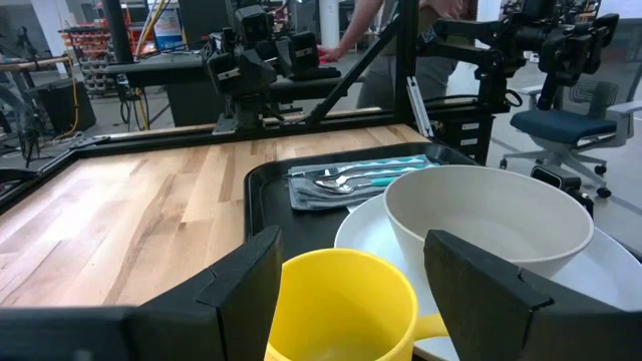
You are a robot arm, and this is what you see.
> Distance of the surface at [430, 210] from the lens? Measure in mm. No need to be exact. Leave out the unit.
372
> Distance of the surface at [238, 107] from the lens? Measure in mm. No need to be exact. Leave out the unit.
713
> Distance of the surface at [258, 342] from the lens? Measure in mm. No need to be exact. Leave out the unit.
80
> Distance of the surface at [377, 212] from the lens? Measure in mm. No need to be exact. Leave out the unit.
402
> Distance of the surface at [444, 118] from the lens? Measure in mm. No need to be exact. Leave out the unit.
817
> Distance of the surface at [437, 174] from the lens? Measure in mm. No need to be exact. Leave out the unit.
367
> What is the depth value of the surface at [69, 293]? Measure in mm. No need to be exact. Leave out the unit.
330
